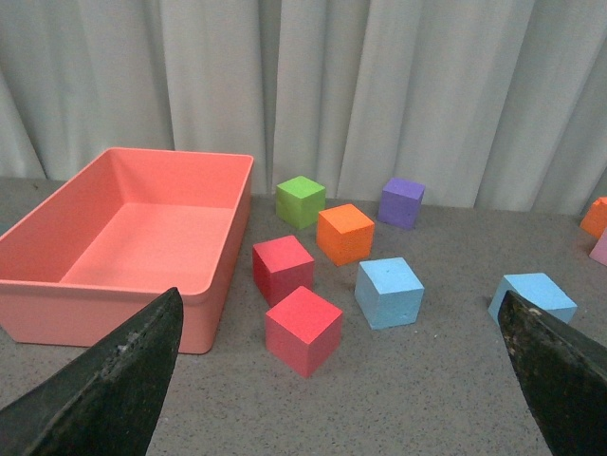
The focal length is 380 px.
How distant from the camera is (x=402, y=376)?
0.410 meters

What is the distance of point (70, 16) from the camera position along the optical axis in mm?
599

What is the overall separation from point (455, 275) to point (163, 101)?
1.888 feet

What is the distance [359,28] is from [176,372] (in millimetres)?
548

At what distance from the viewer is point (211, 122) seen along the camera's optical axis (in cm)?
66.6

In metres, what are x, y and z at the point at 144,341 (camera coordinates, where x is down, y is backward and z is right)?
(0.022, -0.078, -0.033)

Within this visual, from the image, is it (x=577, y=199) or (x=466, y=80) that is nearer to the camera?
(x=466, y=80)

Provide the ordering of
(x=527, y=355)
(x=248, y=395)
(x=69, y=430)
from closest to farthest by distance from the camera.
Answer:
(x=69, y=430) → (x=527, y=355) → (x=248, y=395)

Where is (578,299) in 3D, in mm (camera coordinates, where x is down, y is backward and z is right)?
(93, -530, 389)

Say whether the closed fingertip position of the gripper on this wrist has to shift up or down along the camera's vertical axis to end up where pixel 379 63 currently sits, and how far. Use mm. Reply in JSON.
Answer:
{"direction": "up", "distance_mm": 281}

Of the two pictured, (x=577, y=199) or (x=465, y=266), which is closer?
(x=465, y=266)

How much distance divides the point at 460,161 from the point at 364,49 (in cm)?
26.0

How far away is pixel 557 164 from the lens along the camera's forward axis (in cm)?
68.9

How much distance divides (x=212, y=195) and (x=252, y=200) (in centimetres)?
7.9

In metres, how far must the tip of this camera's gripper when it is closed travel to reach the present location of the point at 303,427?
0.303

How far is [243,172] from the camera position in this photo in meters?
0.644

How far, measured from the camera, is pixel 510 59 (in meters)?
0.577

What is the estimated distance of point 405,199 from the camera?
24.81 inches

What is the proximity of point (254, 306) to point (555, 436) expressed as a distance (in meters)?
0.424

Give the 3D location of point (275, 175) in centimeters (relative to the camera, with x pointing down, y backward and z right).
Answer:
(-10.8, -70.3, -5.0)

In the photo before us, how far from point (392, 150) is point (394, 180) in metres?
0.054

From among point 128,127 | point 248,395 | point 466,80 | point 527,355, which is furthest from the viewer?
point 128,127

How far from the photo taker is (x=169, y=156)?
2.071ft

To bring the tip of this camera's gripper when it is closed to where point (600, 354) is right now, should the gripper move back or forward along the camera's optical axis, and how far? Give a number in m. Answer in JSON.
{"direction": "back", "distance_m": 0.028}

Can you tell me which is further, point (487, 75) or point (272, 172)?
point (272, 172)

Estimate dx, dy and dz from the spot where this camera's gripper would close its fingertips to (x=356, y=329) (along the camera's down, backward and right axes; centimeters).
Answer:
(9.8, -36.1, 5.5)

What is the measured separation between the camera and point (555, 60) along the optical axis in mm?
586
